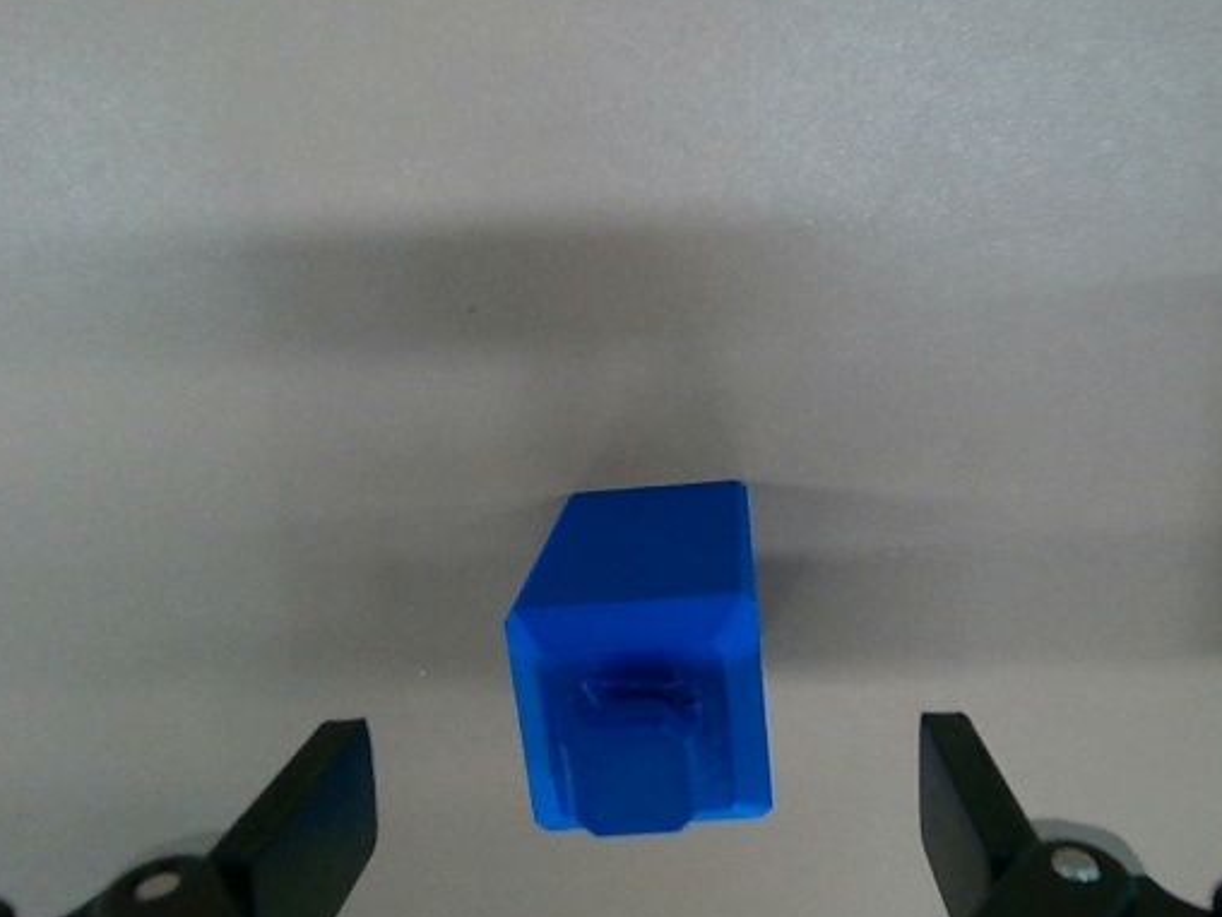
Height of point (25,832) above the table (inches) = 0
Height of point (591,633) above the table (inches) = 3
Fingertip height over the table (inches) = 3
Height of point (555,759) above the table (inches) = 3
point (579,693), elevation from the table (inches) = 3
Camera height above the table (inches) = 9
